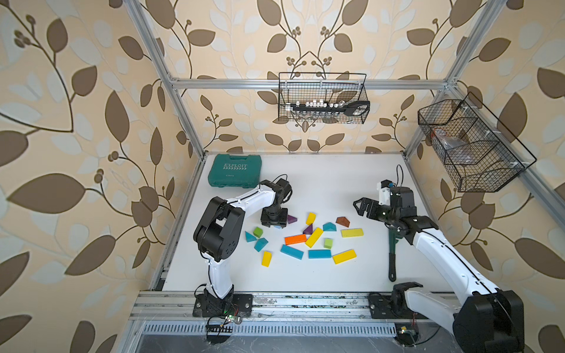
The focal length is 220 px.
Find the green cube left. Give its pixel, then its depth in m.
(258, 232), 0.925 m
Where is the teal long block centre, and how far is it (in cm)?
(317, 253), 87.4 cm
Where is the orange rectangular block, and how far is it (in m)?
(294, 239), 0.908 m
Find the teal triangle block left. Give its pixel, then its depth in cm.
(249, 238), 89.6 cm
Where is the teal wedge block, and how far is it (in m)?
(261, 244), 0.879 m
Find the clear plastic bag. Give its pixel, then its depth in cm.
(459, 149), 70.8 cm
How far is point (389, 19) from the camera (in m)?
0.768
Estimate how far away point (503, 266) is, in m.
0.711
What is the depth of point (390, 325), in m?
0.719
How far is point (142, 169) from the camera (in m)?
0.790
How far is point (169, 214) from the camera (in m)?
0.979
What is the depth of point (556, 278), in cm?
56.2
